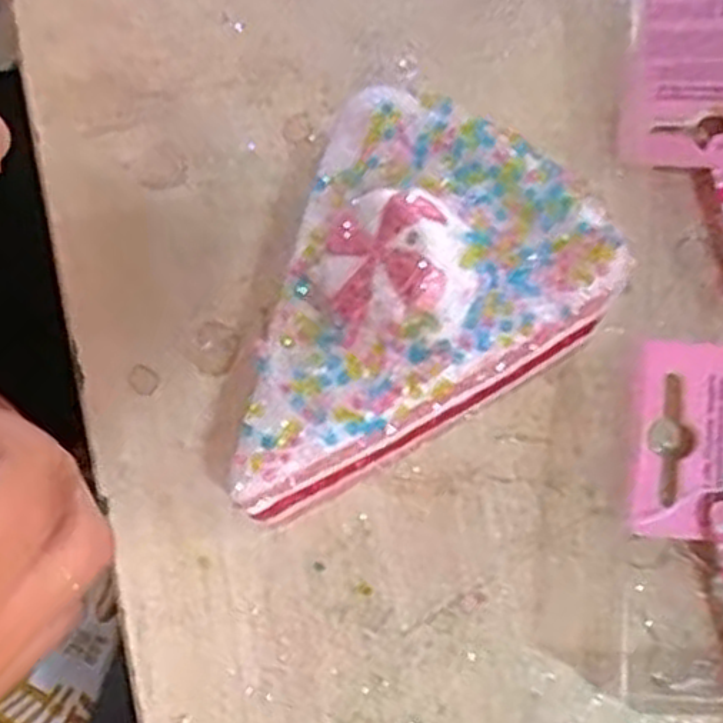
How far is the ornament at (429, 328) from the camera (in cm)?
20.1
